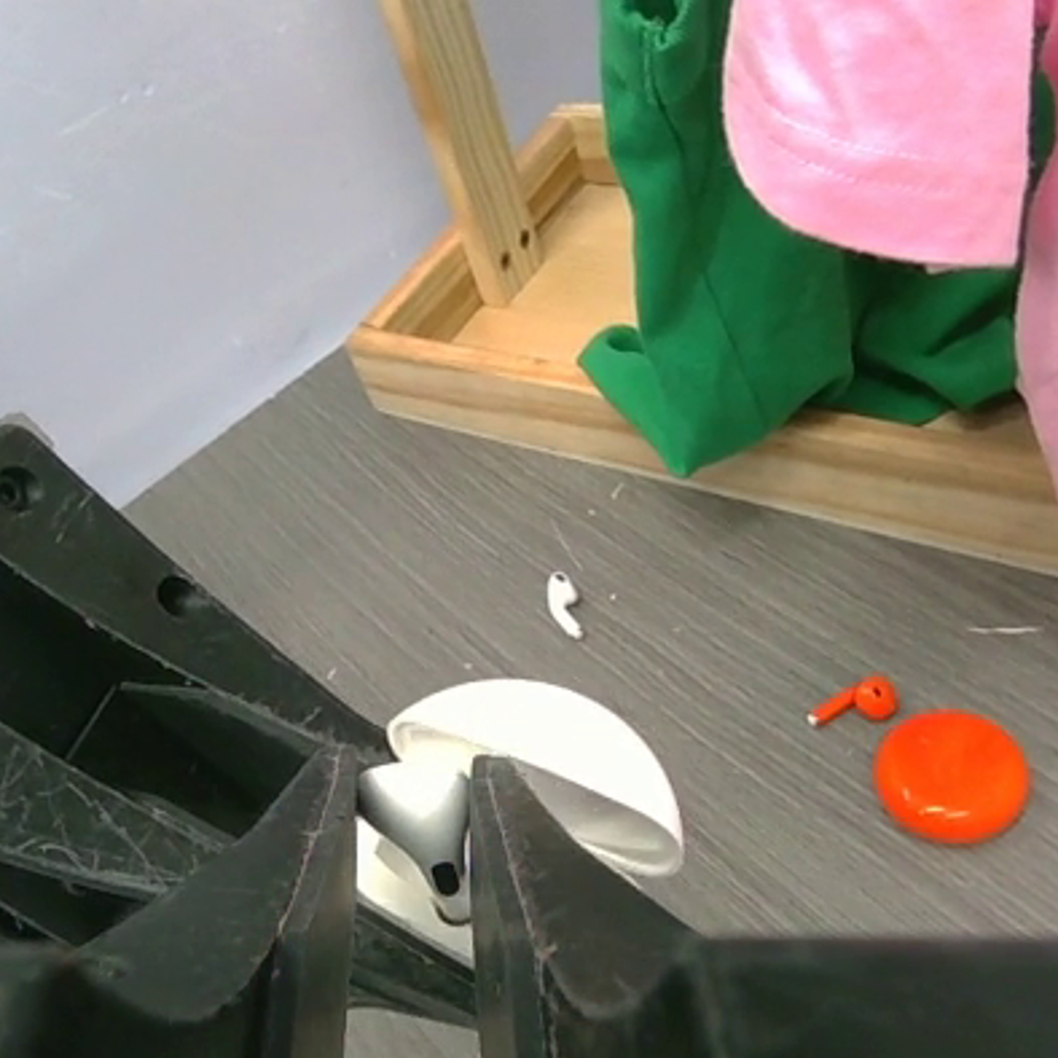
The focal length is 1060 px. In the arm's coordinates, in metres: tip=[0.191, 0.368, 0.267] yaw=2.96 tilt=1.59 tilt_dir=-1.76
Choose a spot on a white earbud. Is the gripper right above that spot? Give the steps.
White earbud: at (559, 592)
Spot straight below the gripper: (414, 779)
Gap right in the image ≈ -0.011 m, after correcting for the viewing angle (in raw pixels, the point is right of the landing spot)
Gap up in the image ≈ 0.253 m
Image right, in the arm's axes = (cos(yaw), sin(yaw)) = (cos(2.96), sin(2.96)) = (-0.984, 0.181)
Image up, in the arm's axes = (-sin(yaw), cos(yaw)) = (-0.181, -0.984)
Move = gap right × image right + gap up × image up = -0.011 × (-0.984, 0.181) + 0.253 × (-0.181, -0.984) = (-0.035, -0.251) m
New position = tip + move = (0.191, 0.368) + (-0.035, -0.251) = (0.156, 0.117) m
Length of the move = √((-0.035)² + (-0.251)²) = 0.253 m
Lined up (within 0.02 m)? 0.253 ≥ 0.02, so no
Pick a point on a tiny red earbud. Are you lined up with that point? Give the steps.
Tiny red earbud: at (876, 694)
Spot straight below the gripper: (414, 779)
Gap right in the image ≈ 0.106 m
Gap up in the image ≈ 0.167 m
Image right, in the arm's axes = (cos(yaw), sin(yaw)) = (cos(2.96), sin(2.96)) = (-0.984, 0.181)
Image up, in the arm's axes = (-sin(yaw), cos(yaw)) = (-0.181, -0.984)
Move = gap right × image right + gap up × image up = 0.106 × (-0.984, 0.181) + 0.167 × (-0.181, -0.984) = (-0.135, -0.145) m
New position = tip + move = (0.191, 0.368) + (-0.135, -0.145) = (0.056, 0.223) m
Length of the move = √((-0.135)² + (-0.145)²) = 0.198 m
Lined up (within 0.02 m)? 0.198 ≥ 0.02, so no
